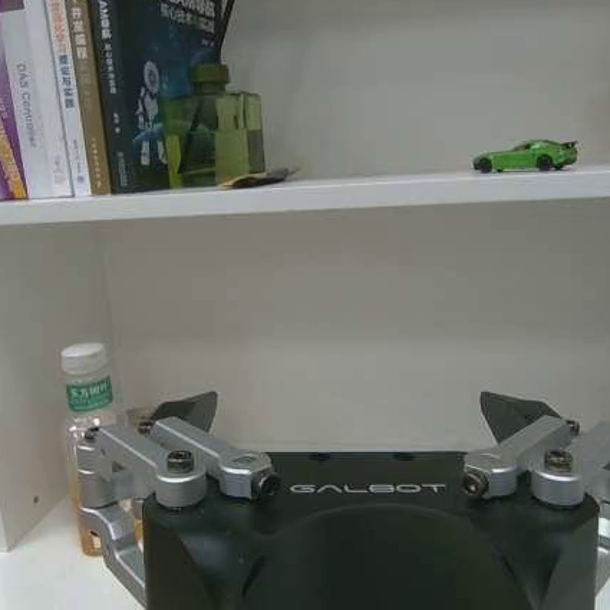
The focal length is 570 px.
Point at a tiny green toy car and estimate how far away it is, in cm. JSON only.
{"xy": [526, 155], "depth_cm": 44.7}
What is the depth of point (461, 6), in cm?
60.1
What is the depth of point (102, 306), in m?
0.735
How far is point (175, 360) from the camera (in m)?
0.750
